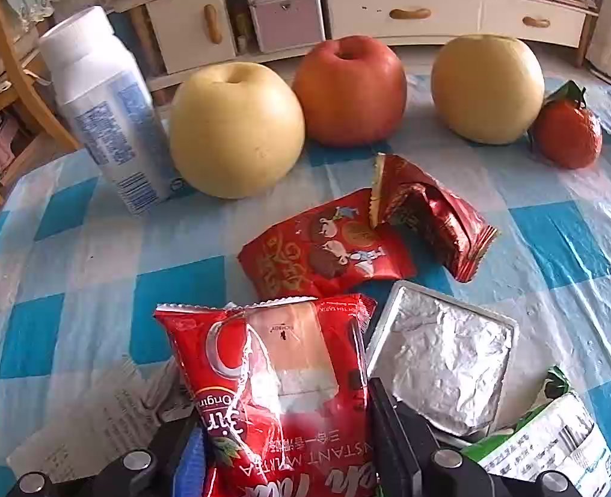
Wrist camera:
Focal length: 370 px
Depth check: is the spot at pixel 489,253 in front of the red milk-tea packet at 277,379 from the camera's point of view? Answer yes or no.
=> No
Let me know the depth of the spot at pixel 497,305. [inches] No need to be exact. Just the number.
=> 6
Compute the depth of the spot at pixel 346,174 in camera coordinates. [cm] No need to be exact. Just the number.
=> 22
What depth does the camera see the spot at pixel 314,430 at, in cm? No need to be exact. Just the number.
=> 10
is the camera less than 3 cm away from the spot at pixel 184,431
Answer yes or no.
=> No
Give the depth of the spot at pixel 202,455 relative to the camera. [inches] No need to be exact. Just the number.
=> 3
